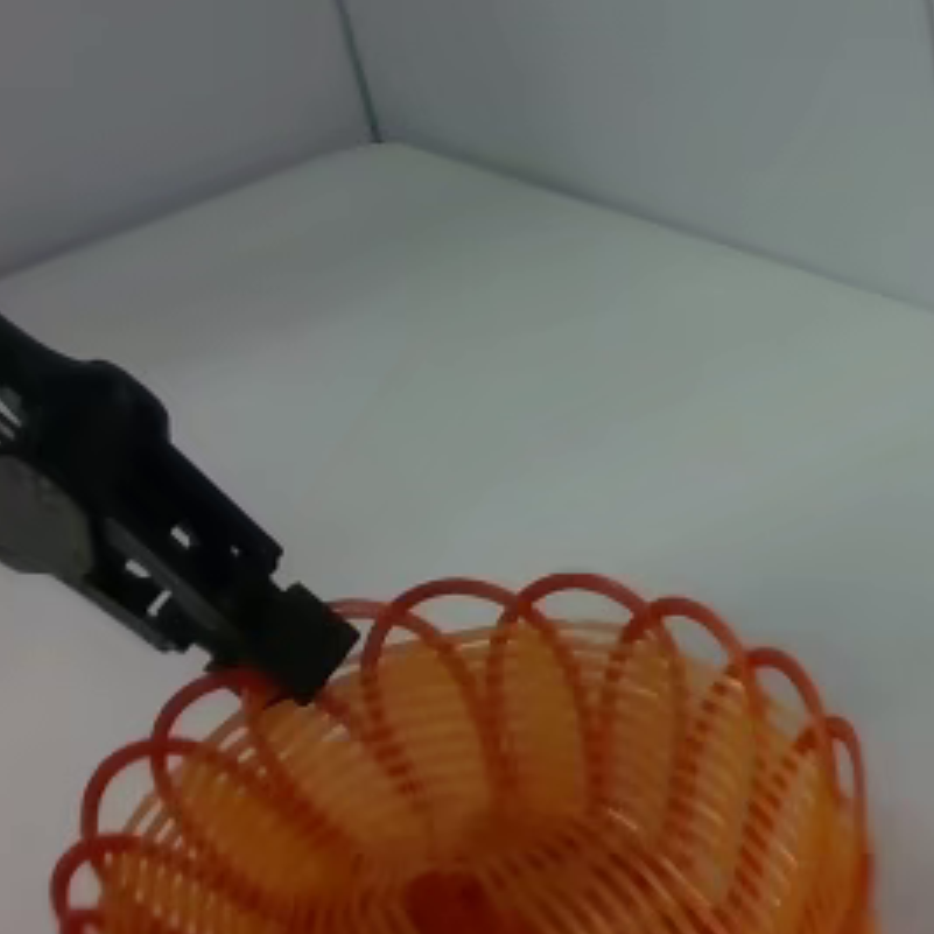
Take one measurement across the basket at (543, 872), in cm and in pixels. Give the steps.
Actual span ≈ 14.9 cm
Edge pixels: (68, 853), (869, 853)
Apparent span = 869 − 68 = 801 px
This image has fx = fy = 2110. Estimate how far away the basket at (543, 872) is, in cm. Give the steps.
Distance from the camera = focal length × actual span ÷ apparent span = 2110 × 14.9 ÷ 801 = 39.2 cm
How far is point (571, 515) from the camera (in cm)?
58.5
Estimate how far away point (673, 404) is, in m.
0.640
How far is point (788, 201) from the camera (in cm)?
71.0
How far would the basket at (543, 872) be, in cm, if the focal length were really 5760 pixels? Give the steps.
Distance from the camera = focal length × actual span ÷ apparent span = 5760 × 14.9 ÷ 801 = 107.1 cm
